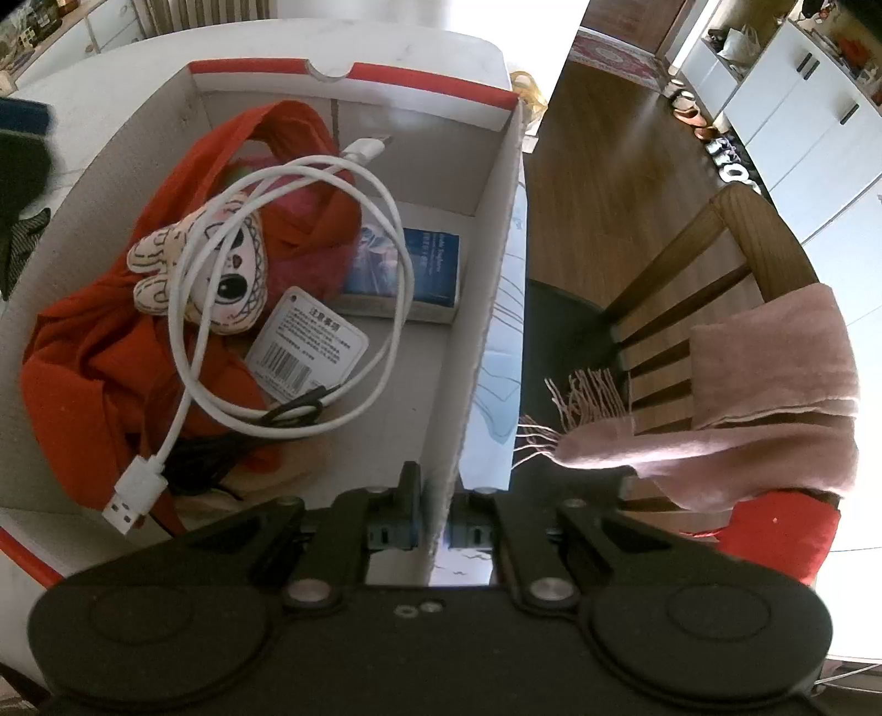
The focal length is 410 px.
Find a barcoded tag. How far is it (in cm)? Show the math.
Pixel: (307, 346)
Opposite edges: (273, 397), (332, 311)
Size in pixels = sqrt((332 - 273)^2 + (397 - 311)^2) = 104 px
Physical size ≈ 4.1 cm
Depth = focal length * physical size / size in pixels = 410 * 4.1 / 104 = 16.2 cm
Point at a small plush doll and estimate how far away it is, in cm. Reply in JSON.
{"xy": [240, 302], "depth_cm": 12.9}
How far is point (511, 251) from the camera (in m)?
0.264
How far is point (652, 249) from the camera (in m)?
1.228
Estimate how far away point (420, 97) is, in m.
0.180
